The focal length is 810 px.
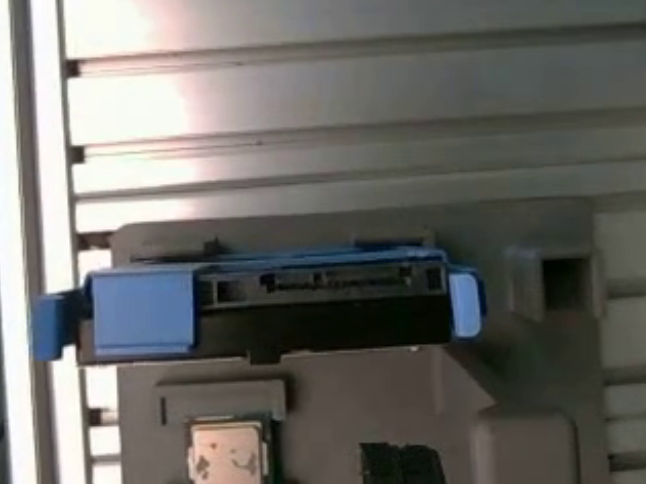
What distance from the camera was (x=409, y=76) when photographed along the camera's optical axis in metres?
0.37

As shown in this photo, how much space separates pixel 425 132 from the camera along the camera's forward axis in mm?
373

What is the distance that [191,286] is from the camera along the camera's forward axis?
0.21m

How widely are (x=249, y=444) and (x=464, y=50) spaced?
20.1cm

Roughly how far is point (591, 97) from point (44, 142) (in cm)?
25.4

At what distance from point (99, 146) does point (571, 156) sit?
0.22 metres

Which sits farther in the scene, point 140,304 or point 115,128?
point 115,128

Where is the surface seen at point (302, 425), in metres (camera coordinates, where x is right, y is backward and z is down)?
(-0.009, -0.369, 0.081)

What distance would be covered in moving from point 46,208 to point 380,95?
6.37 inches

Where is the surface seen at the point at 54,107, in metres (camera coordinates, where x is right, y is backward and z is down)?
(-0.123, -0.371, -0.062)

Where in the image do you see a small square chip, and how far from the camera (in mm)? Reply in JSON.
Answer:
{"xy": [228, 456], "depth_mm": 357}

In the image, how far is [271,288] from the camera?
0.719 ft

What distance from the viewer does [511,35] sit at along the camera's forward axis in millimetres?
370

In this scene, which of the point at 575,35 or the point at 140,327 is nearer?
the point at 140,327

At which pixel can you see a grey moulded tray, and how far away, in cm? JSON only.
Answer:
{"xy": [511, 413], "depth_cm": 23.5}

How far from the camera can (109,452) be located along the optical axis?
378 millimetres

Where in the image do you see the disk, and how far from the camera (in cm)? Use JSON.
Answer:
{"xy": [275, 306], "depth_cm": 21.9}

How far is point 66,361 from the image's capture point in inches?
14.80

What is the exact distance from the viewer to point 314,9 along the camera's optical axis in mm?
369
